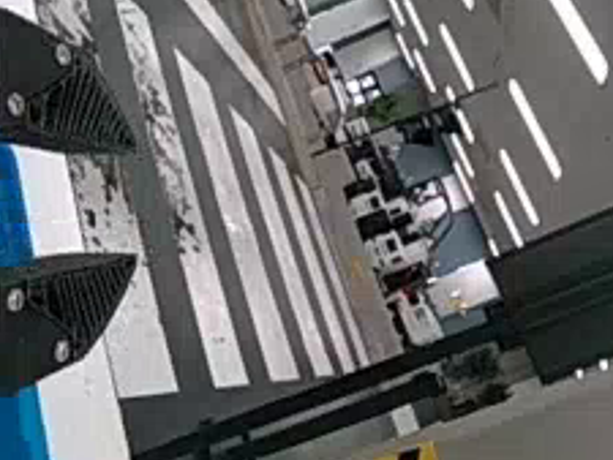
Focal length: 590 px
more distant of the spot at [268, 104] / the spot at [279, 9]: the spot at [279, 9]
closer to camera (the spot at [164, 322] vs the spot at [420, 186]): the spot at [164, 322]
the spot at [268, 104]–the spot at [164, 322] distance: 4.56 metres
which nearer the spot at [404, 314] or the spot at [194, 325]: the spot at [194, 325]
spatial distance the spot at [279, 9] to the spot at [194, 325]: 5.94 metres
